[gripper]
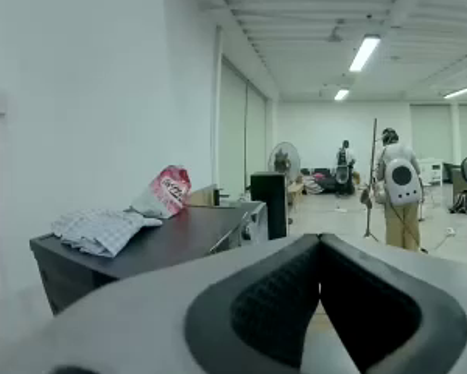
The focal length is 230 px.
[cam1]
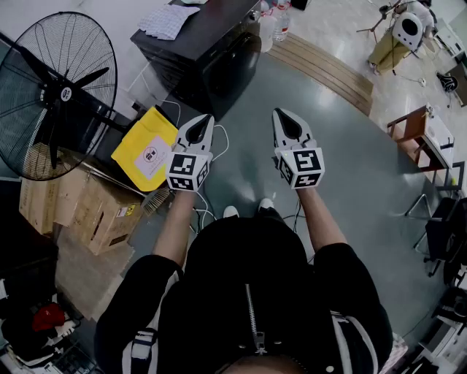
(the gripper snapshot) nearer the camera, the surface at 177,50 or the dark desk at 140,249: the dark desk at 140,249
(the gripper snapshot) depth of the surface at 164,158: 1.77 m
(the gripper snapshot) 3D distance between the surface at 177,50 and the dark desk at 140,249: 1.62 m
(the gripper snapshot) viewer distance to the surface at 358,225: 3.55 m
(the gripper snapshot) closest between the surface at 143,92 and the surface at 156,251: the surface at 156,251
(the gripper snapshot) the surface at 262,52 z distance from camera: 3.38 m
